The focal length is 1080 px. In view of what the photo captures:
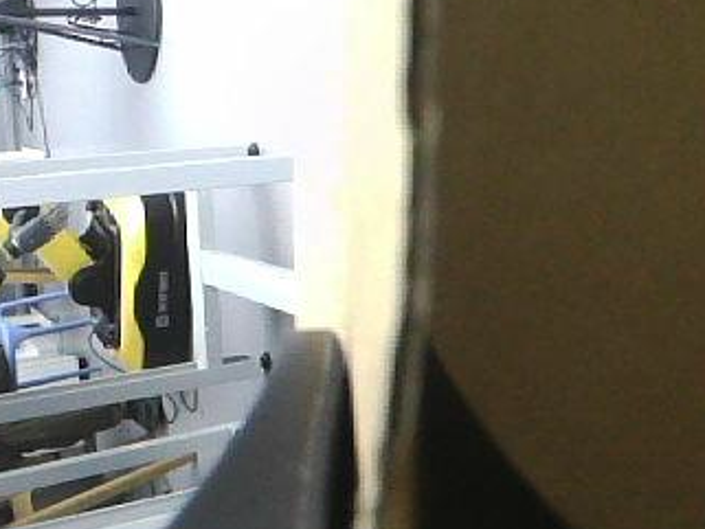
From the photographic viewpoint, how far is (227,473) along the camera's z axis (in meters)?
0.089

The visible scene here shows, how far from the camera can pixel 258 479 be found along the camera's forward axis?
0.088 meters

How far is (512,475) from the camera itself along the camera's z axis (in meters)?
0.088

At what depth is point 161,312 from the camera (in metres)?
2.349

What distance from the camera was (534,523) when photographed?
0.267 feet

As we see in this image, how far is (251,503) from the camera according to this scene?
0.276 feet
